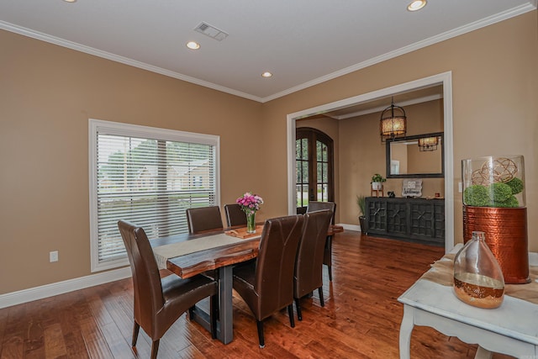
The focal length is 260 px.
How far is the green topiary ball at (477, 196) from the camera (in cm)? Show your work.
Edge pixels: (463, 195), (490, 195)
True size: about 13.5 cm
Size in the image = 490 - 463 = 27 px
Distance from the camera = focal length * true size / size in the image = 260 * 13.5 / 27 = 130.0 cm
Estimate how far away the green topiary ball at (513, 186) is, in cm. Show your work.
Edge pixels: (512, 178), (520, 192)
True size: about 8.1 cm
Size in the image = sqrt((520 - 512)^2 + (192 - 178)^2) = 16 px
Distance from the camera = focal length * true size / size in the image = 260 * 8.1 / 16 = 131.6 cm
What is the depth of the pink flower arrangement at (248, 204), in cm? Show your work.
Edge pixels: (243, 193), (258, 210)
True size: about 23.3 cm
Size in the image = sqrt((258 - 243)^2 + (210 - 193)^2) = 23 px
Distance from the camera = focal length * true size / size in the image = 260 * 23.3 / 23 = 263.4 cm
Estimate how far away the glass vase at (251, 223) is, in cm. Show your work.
Edge pixels: (251, 211), (251, 233)
True size: about 23.3 cm
Size in the image = 233 - 211 = 22 px
Distance from the camera = focal length * true size / size in the image = 260 * 23.3 / 22 = 275.4 cm
